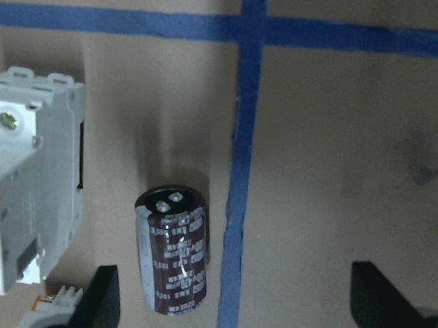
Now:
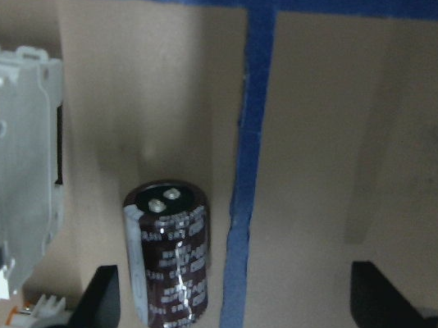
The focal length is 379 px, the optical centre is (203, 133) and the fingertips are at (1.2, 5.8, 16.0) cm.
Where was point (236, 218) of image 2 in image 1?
[231, 219]
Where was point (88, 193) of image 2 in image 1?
[104, 196]
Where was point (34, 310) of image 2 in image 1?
[56, 298]
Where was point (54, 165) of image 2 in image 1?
[77, 172]
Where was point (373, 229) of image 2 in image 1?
[350, 228]
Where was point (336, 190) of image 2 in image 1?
[317, 195]
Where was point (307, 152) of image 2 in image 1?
[290, 163]
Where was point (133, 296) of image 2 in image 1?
[142, 284]
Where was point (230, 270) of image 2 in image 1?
[226, 265]
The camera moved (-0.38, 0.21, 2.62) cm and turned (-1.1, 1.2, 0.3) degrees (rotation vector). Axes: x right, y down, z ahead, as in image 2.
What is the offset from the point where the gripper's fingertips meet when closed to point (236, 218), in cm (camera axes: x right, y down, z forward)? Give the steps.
Match in image 1: (231, 219)
Lens distortion: small
Without the rotation = (231, 219) rotated by (1.1, -1.2, -0.3) degrees = (223, 211)
Shift in x = 223 - 236 = -13 px
Pixels from centre = 223 - 203 = 20 px
Depth = (focal length × move right - pixels from centre × move ahead) / shift = (379 × (-0.38) - 20 × 2.62) / (-13) = (-144.02 - 52.4) / (-13) = -196.42 / (-13) = 15.1 cm
Right of the camera = (x - centre x) × depth / focal length = (236 - 203) × 15.1 / 379 = 1.3 cm
Down from the camera = (y - centre y) × depth / focal length = (218 - 133) × 15.1 / 379 = 3.4 cm
Offset = (right, down, depth) - fingertips = (1.3, 3.4, 15.1) - (1.2, 5.8, 16.0) = (0.1, -2.4, -0.9) cm
Would closing now pinch that exact spot? no
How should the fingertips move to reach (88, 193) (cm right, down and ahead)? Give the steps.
Match in image 1: (104, 196)
Lens distortion: small
Without the rotation = (104, 196) rotated by (1.1, -1.2, -0.3) degrees = (96, 189)
Shift in x = 96 - 88 = 8 px, too small to triangulate
Estimated depth ≈ 16.1 cm
Right of the camera = (x - centre x) × depth / focal length = (88 - 203) × 16.1 / 379 = -4.9 cm
Down from the camera = (y - centre y) × depth / focal length = (193 - 133) × 16.1 / 379 = 2.5 cm
Offset = (right, down, depth) - fingertips = (-4.9, 2.5, 16.1) - (1.2, 5.8, 16.0) = (-6.1, -3.3, 0.1) cm
Would closing now pinch that exact spot? no
